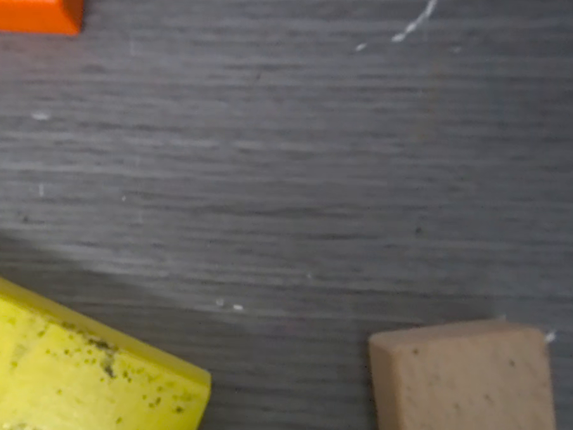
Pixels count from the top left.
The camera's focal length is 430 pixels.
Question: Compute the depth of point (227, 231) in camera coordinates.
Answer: 3.9 inches

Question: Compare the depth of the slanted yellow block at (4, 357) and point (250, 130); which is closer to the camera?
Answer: The slanted yellow block at (4, 357)

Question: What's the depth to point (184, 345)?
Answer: 3.8 inches

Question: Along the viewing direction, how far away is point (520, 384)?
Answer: 3.6 inches

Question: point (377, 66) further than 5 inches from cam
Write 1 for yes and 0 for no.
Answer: 0

